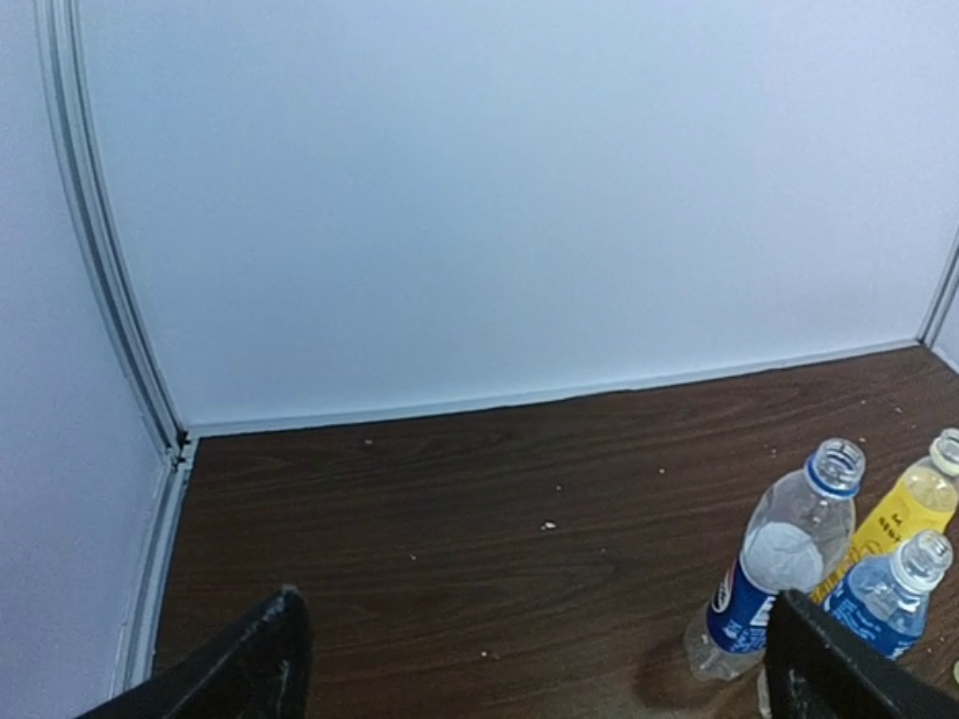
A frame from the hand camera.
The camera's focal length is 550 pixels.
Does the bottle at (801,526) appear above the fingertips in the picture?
yes
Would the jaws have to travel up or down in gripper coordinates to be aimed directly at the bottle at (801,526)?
down
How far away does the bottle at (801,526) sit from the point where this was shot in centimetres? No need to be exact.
26 cm
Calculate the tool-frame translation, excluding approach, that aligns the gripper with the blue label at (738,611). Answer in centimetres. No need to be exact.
right 13 cm, down 19 cm
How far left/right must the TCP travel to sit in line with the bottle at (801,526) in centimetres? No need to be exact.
right 14 cm
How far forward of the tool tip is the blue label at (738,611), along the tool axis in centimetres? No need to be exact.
14 cm
